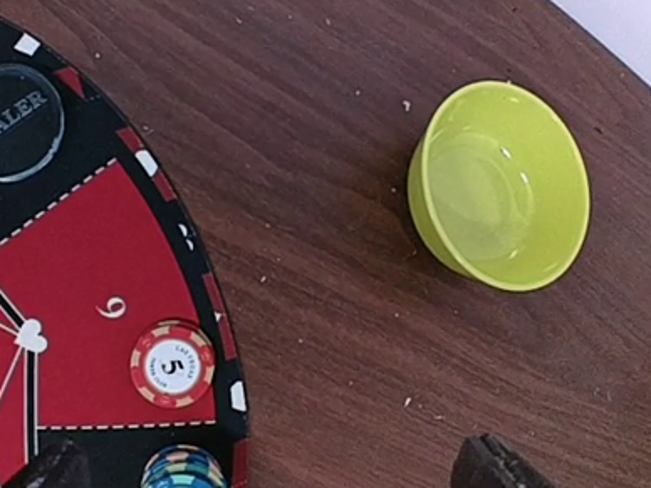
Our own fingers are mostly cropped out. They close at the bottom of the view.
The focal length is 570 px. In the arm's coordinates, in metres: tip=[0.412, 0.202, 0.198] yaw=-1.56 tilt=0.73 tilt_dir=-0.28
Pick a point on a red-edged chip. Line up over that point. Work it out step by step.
Red-edged chip: at (173, 361)
Going straight down, the gripper lands at: (181, 384)
Gap right in the image ≈ -0.004 m
Gap up in the image ≈ 0.011 m
Image right, in the arm's axes = (cos(yaw), sin(yaw)) = (cos(-1.56), sin(-1.56)) = (0.011, -1.000)
Image up, in the arm's axes = (-sin(yaw), cos(yaw)) = (1.000, 0.011)
Move = gap right × image right + gap up × image up = -0.004 × (0.011, -1.000) + 0.011 × (1.000, 0.011) = (0.011, 0.004) m
New position = tip + move = (0.412, 0.202) + (0.011, 0.004) = (0.423, 0.206) m
Length of the move = √(0.011² + 0.004²) = 0.012 m
Lined up already (within 0.02 m)? 0.012 < 0.02, so yes
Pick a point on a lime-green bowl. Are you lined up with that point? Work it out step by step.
Lime-green bowl: at (497, 168)
Going straight down, the gripper lands at: (181, 384)
Gap right in the image ≈ 0.184 m
Gap up in the image ≈ 0.115 m
Image right, in the arm's axes = (cos(yaw), sin(yaw)) = (cos(-1.56), sin(-1.56)) = (0.011, -1.000)
Image up, in the arm's axes = (-sin(yaw), cos(yaw)) = (1.000, 0.011)
Move = gap right × image right + gap up × image up = 0.184 × (0.011, -1.000) + 0.115 × (1.000, 0.011) = (0.117, -0.183) m
New position = tip + move = (0.412, 0.202) + (0.117, -0.183) = (0.529, 0.019) m
Length of the move = √(0.117² + (-0.183)²) = 0.217 m
Lined up (within 0.02 m)? 0.217 ≥ 0.02, so no
